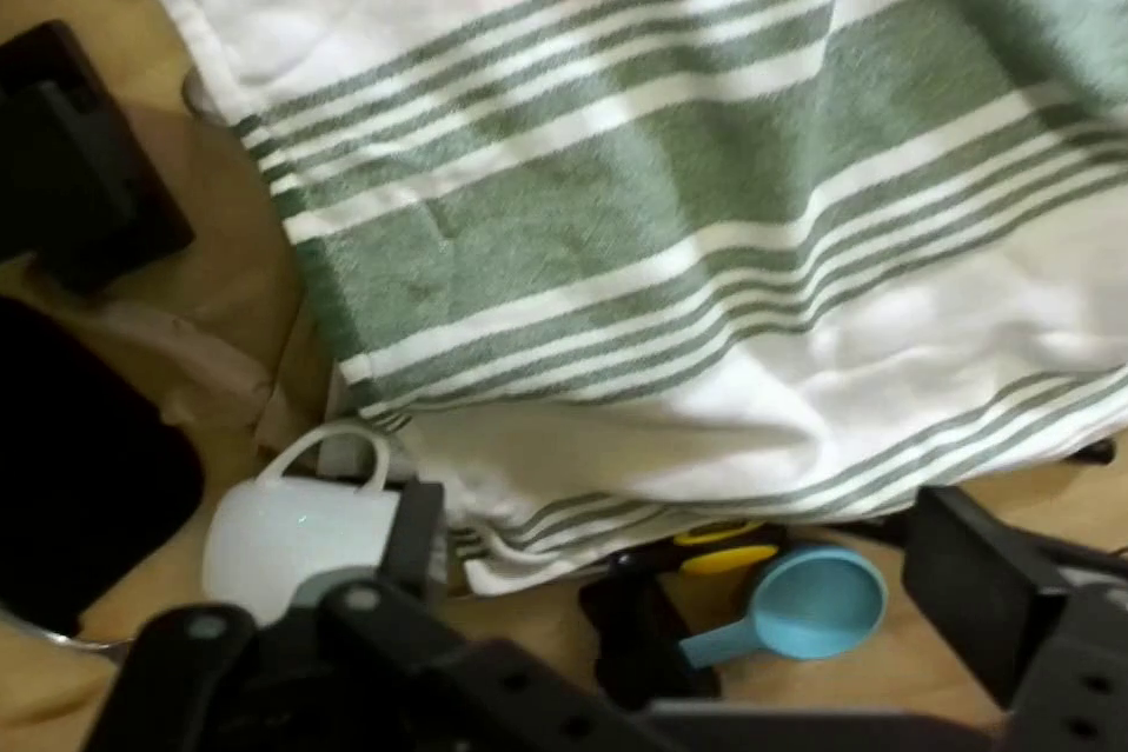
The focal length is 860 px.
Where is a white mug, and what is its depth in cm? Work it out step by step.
Position in the image: (297, 527)
Edge pixels: (202, 575), (386, 474)
Size in pixels = sqrt((386 - 202)^2 + (575 - 474)^2) = 210 px
Actual size: about 9.8 cm
Distance from the camera = focal length * actual size / size in pixels = 860 * 9.8 / 210 = 40.1 cm
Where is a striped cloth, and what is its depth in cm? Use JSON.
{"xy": [763, 257], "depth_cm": 39.0}
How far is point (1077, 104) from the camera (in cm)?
35.6
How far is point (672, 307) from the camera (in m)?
0.387
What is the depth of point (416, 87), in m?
0.364
